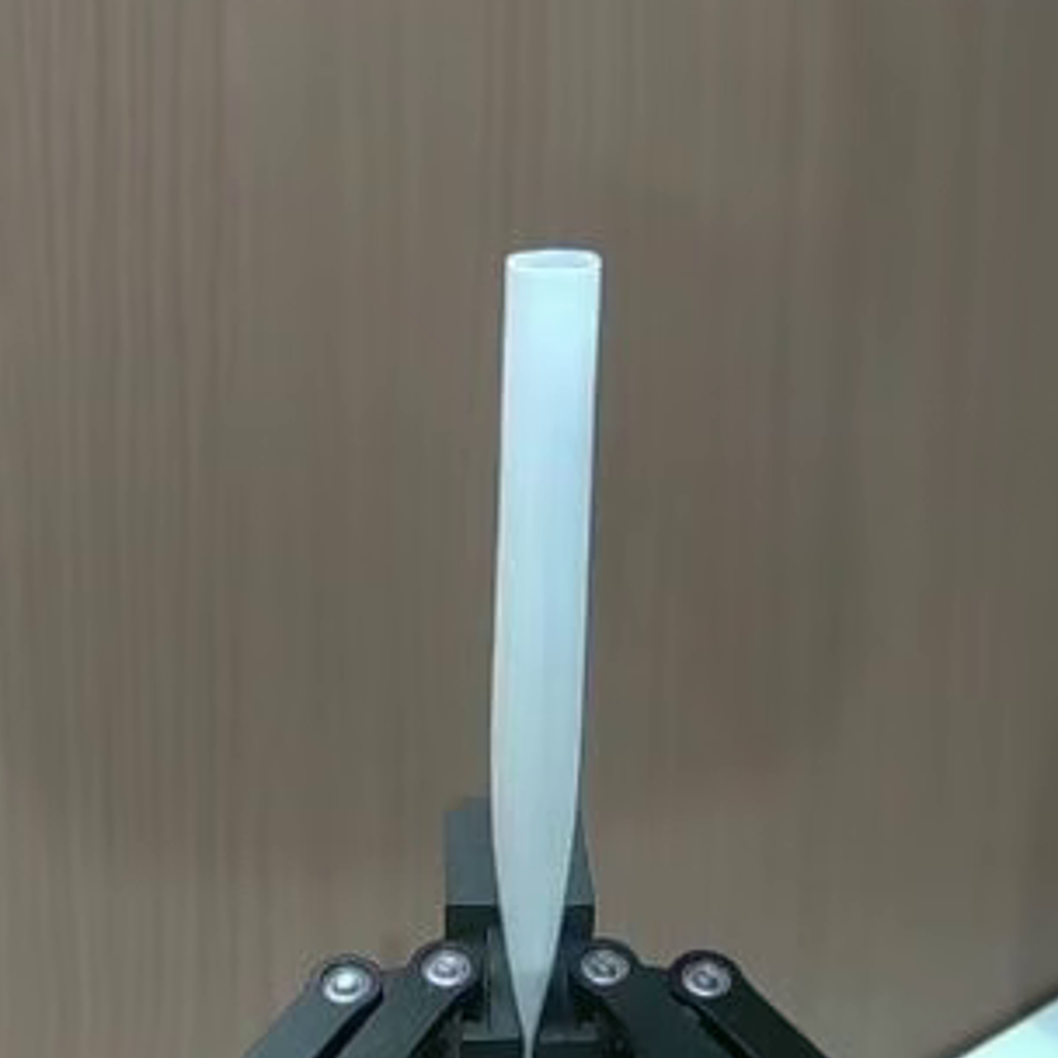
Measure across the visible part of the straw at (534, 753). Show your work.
Real size ≈ 9.1 cm
Edge pixels: (523, 1042), (554, 252)
Size in pixels = √((554 − 523)² + (1042 − 252)²) = 791 px
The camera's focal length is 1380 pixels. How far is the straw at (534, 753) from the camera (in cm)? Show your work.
Distance from the camera = focal length × real size ÷ size in pixels = 1380 × 9.1 ÷ 791 = 15.9 cm
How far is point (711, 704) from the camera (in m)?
0.548
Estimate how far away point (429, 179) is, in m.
0.426
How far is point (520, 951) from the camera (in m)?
0.160
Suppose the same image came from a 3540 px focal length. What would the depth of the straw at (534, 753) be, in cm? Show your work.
Distance from the camera = focal length × real size ÷ size in pixels = 3540 × 9.1 ÷ 791 = 40.7 cm
